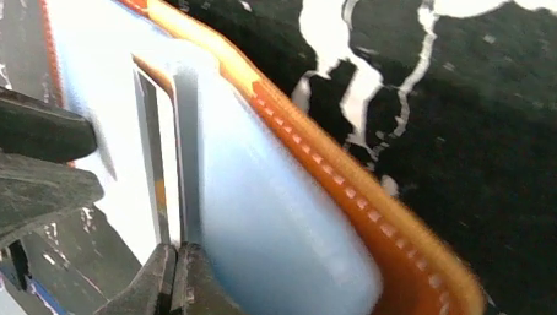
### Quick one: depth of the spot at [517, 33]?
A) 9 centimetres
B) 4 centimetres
A

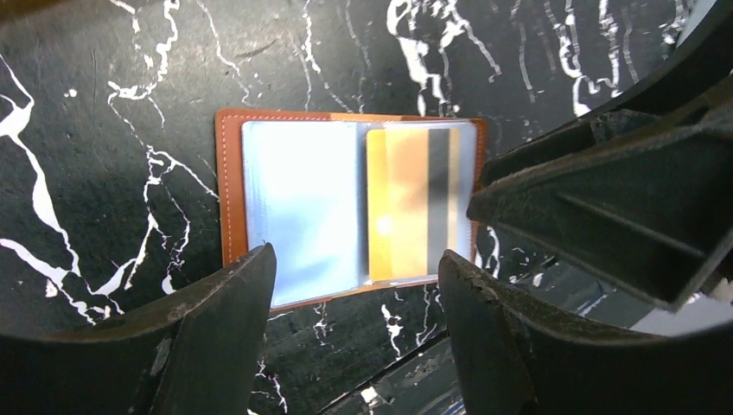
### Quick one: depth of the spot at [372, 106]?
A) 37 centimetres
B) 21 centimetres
B

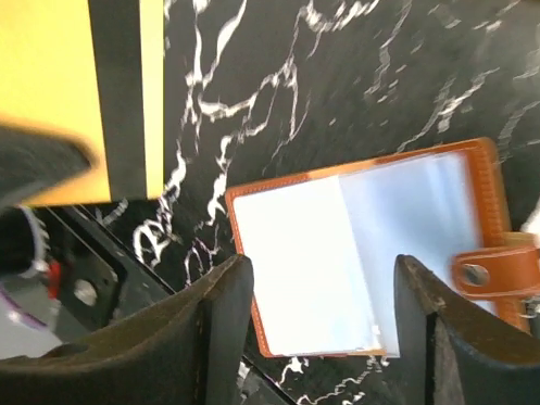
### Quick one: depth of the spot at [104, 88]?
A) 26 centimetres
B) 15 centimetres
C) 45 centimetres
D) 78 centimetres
B

